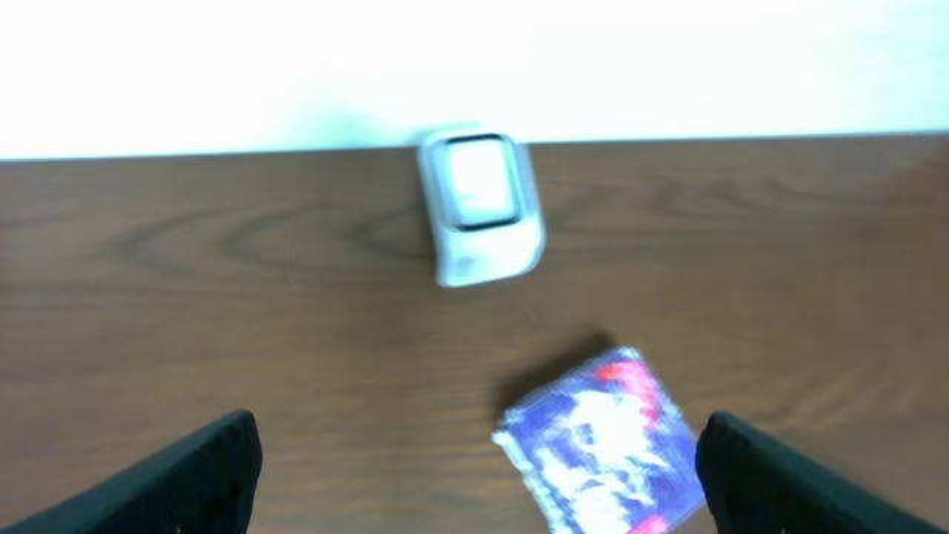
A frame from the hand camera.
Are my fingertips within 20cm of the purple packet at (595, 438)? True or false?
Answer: false
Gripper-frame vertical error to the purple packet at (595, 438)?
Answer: 19.6cm down
